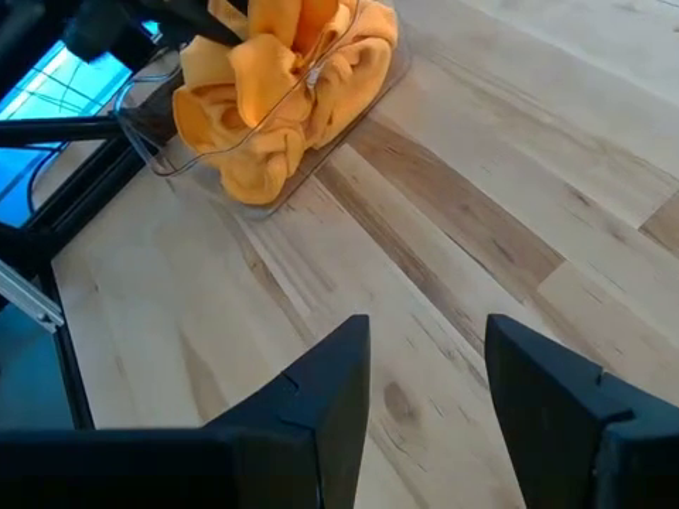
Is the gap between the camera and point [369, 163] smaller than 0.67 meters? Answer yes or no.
yes
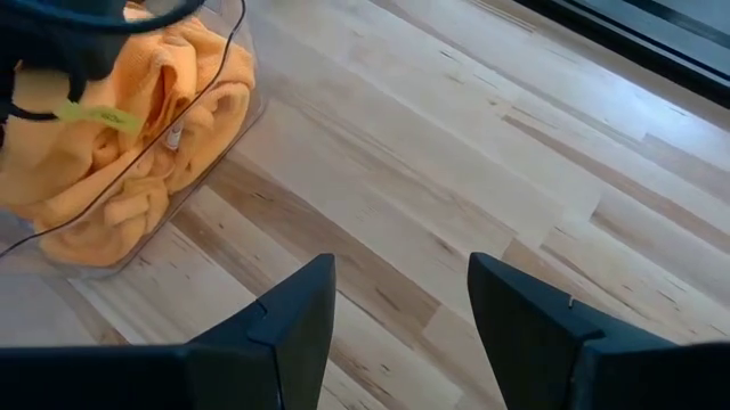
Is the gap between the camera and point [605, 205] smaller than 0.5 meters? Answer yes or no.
yes
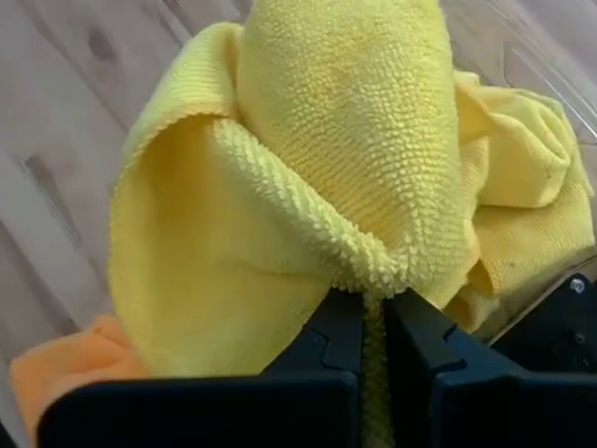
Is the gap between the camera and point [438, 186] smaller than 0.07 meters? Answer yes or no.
no
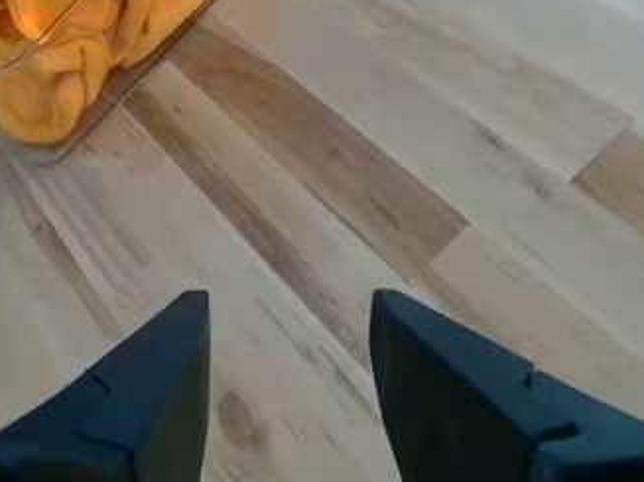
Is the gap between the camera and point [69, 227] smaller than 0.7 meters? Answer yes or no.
yes
